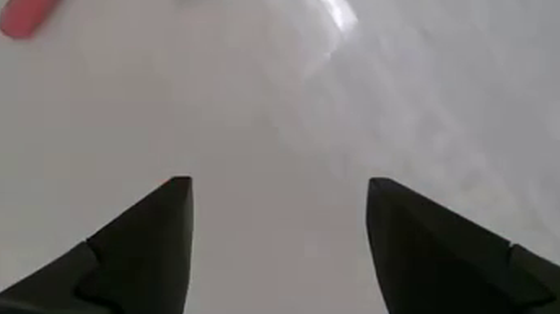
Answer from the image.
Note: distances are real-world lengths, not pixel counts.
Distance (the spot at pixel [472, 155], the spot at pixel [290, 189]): 10.0 centimetres
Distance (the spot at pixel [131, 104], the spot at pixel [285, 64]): 8.7 centimetres
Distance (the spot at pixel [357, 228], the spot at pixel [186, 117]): 11.0 centimetres
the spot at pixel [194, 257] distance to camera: 28.8 centimetres
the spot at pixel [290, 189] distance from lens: 28.9 centimetres
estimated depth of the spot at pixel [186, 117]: 28.2 centimetres
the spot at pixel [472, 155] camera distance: 29.4 centimetres
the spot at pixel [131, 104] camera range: 27.9 centimetres
